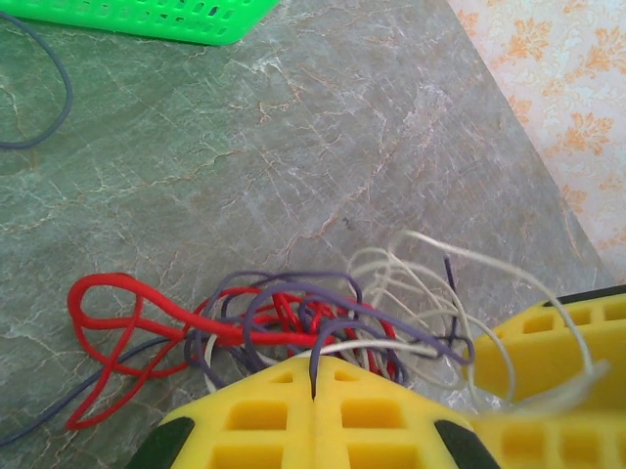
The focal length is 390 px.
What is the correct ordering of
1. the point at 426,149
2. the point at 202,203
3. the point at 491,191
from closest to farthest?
1. the point at 202,203
2. the point at 426,149
3. the point at 491,191

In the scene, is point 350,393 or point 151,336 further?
point 151,336

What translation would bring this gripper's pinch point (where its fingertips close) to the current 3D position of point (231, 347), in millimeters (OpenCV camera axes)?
(-30, 7, 48)

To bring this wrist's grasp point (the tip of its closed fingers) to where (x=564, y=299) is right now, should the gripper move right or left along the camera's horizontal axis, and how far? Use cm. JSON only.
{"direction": "right", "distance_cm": 9.2}

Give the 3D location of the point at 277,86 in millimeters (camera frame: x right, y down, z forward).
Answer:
(-17, -84, 215)

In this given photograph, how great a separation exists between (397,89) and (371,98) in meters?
0.042

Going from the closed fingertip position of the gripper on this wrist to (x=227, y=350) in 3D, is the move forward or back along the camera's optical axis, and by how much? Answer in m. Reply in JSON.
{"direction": "forward", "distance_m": 0.048}

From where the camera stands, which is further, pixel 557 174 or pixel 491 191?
pixel 557 174

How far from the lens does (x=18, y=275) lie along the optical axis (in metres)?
0.114

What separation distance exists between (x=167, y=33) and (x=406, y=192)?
0.535 ft

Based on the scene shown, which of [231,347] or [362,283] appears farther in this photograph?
[362,283]

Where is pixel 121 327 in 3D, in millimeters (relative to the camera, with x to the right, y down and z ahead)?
(-61, 30, 124)

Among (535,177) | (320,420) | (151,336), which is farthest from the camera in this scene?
(535,177)

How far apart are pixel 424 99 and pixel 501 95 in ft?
0.617

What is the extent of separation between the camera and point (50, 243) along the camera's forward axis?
12.2 cm

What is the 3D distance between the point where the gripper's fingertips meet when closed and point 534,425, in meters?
0.058

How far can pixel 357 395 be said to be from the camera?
7.3 centimetres

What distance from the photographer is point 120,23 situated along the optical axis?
0.501 ft

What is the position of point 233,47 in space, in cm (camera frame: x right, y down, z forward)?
(-4.0, -10.2, 20.7)

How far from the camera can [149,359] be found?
12.6 centimetres

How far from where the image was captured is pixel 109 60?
0.159 metres

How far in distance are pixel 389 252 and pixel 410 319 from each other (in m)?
0.037

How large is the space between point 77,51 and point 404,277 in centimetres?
18.8

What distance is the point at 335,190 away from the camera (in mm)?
211

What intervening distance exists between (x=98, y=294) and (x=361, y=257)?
0.125 metres

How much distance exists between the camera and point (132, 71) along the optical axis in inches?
6.44

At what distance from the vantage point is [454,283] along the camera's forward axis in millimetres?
242
